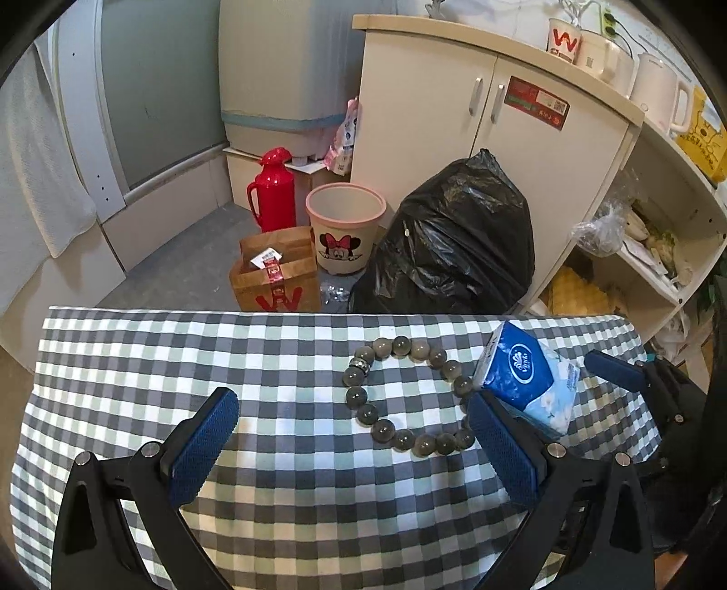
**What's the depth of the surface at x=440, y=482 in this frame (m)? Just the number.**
0.123

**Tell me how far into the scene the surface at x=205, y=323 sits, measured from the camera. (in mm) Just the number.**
160

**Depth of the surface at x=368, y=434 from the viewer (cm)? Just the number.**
13.8

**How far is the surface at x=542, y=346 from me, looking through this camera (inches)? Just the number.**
6.0

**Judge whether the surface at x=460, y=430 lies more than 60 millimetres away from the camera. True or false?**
True.

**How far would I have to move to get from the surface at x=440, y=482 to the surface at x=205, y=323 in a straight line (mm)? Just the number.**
167

